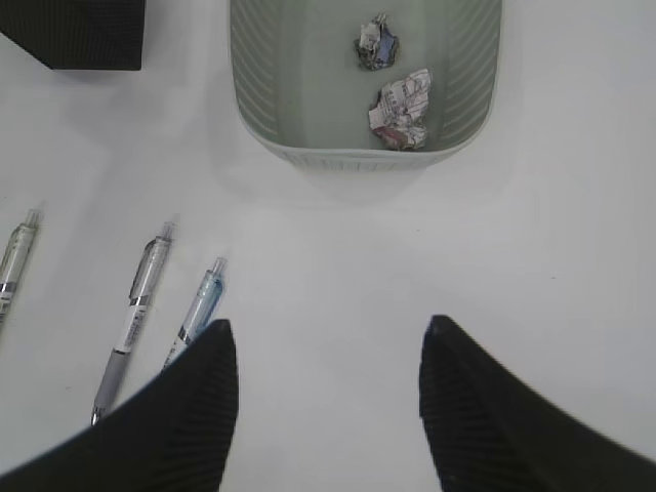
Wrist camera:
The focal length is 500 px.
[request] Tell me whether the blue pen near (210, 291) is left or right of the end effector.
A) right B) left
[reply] B
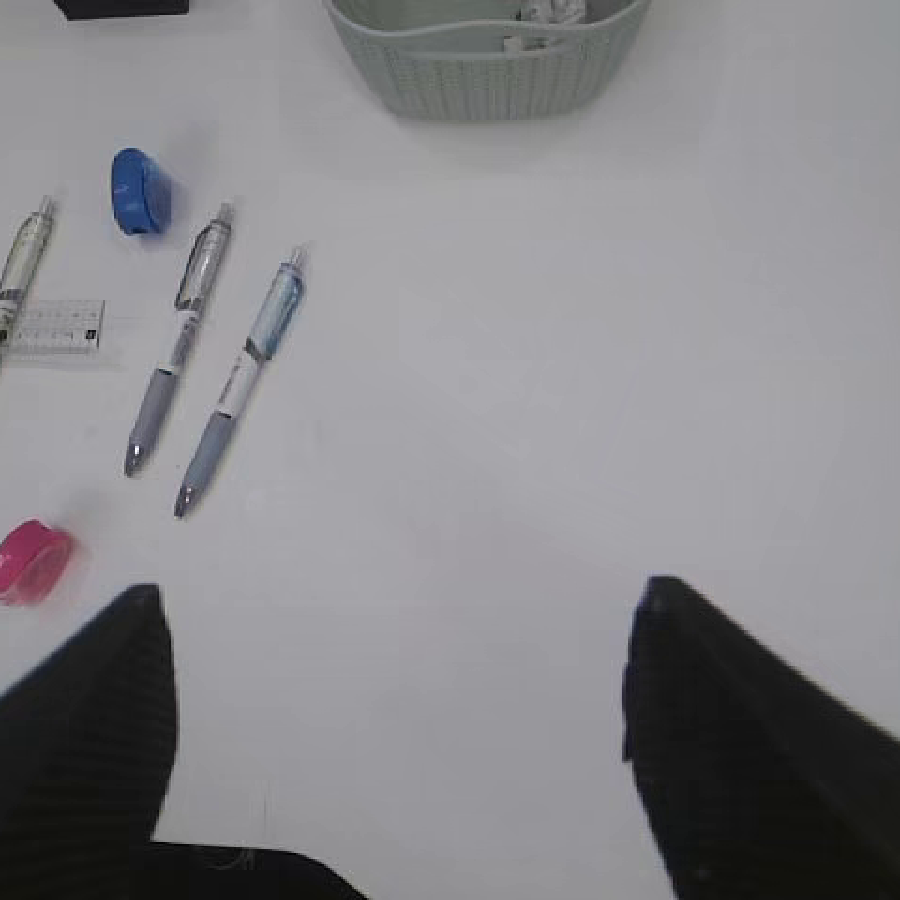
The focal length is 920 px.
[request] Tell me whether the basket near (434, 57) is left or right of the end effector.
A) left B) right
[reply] B
